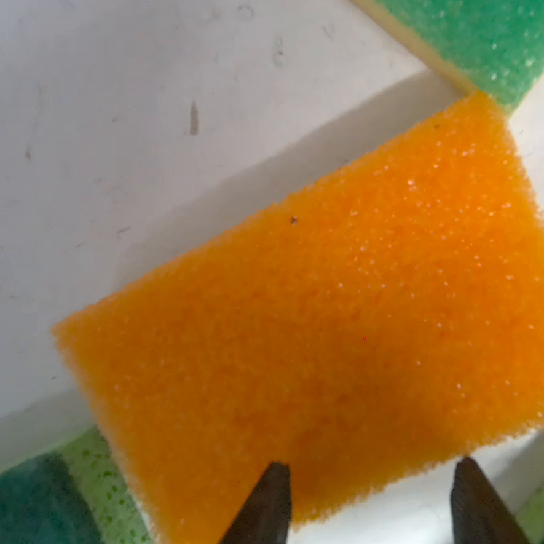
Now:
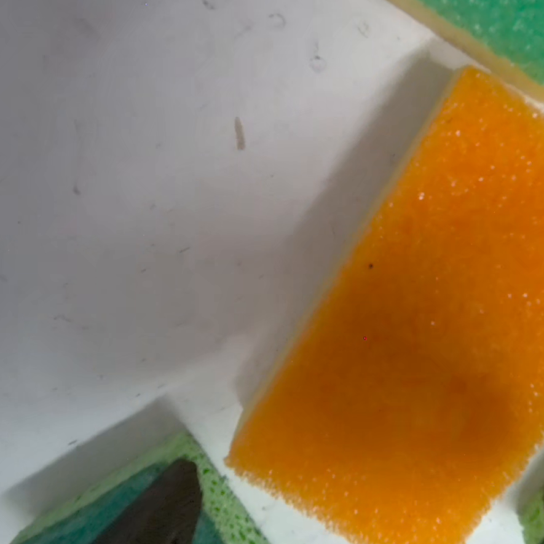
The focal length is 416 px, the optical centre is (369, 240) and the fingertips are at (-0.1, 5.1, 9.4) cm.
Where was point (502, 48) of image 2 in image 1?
[445, 50]
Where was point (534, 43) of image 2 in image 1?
[478, 48]
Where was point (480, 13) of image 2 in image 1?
[424, 11]
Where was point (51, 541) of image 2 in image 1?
out of view
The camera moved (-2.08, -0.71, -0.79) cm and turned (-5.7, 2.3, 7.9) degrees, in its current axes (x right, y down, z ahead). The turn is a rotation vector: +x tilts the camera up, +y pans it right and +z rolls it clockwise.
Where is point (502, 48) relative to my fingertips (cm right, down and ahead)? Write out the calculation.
Same point in image 1: (445, 50)
Lens distortion: small
Without the rotation = (445, 50) rotated by (5.7, -2.3, -7.9) degrees = (401, -9)
Parallax in x = 401 − 502 = -101 px
Pixels from centre = 401 − 369 = 32 px
Depth = (focal length × move right − pixels from centre × move ahead) / parallax = (416 × (-2.08) − 32 × (-0.79)) / (-101) = (-865.28 − (-25.28)) / (-101) = -840 / (-101) = 8.3 cm
Right of the camera ≈ 2.7 cm
Down from the camera ≈ -3.6 cm
Offset = (right, down, depth) − fingertips = (2.7, -3.6, 8.3) − (-0.1, 5.1, 9.4) = (2.8, -8.7, -1.1) cm
Between the fingers? no
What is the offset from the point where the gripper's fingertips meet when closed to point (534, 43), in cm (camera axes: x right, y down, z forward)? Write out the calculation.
Same point in image 1: (478, 48)
Lens distortion: small
Without the rotation = (478, 48) rotated by (5.7, -2.3, -7.9) degrees = (434, -16)
Parallax in x = 434 − 534 = -100 px
Pixels from centre = 434 − 369 = 65 px
Depth = (focal length × move right − pixels from centre × move ahead) / parallax = (416 × (-2.08) − 65 × (-0.79)) / (-100) = (-865.28 − (-51.35)) / (-100) = -813.93 / (-100) = 8.1 cm
Right of the camera ≈ 3.2 cm
Down from the camera ≈ -3.6 cm
Offset = (right, down, depth) − fingertips = (3.2, -3.6, 8.1) − (-0.1, 5.1, 9.4) = (3.3, -8.7, -1.3) cm
Between the fingers? no
